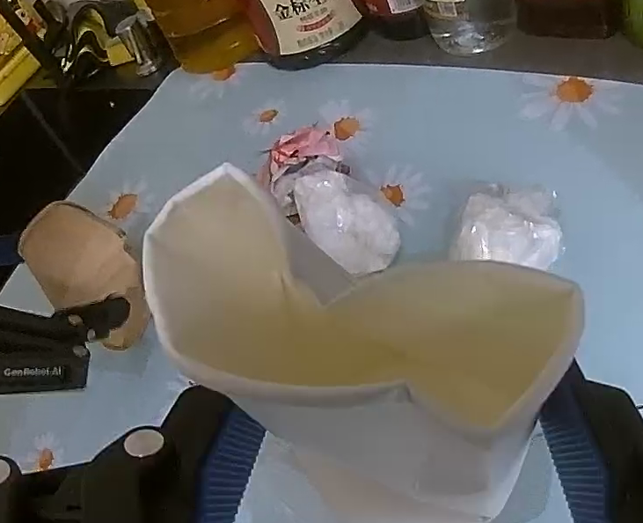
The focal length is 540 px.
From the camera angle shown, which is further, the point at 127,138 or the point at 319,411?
the point at 127,138

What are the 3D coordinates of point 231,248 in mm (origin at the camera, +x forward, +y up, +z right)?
(106, 2, -18)

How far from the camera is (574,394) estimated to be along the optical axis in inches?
3.39

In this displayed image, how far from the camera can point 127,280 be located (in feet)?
0.94

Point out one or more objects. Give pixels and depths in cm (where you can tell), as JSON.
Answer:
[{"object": "faucet", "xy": [6, 6], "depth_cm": 60.7}, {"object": "crumpled white paper bag", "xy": [372, 355]}]

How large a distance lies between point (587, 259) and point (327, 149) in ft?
0.46

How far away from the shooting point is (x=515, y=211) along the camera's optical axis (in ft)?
0.70

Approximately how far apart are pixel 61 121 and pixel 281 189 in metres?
0.55

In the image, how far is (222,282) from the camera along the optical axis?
104 millimetres

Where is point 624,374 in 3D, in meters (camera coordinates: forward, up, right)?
(0.195, -0.050, 0.123)

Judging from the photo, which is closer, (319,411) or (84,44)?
(319,411)

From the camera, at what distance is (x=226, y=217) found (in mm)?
106

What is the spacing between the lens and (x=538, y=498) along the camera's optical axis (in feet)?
0.61

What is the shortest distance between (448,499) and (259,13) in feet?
1.22

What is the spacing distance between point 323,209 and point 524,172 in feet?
0.37

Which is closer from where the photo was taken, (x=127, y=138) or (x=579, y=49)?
(x=579, y=49)

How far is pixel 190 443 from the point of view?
8.4 centimetres

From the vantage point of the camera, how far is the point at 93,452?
284mm
